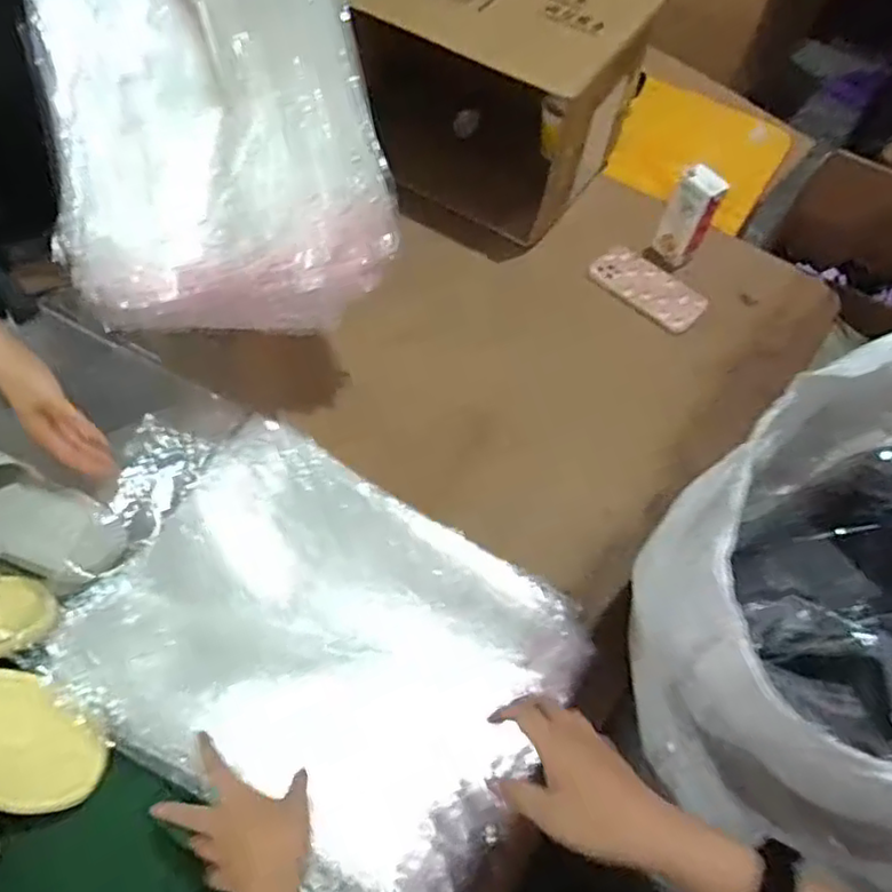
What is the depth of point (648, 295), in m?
0.985
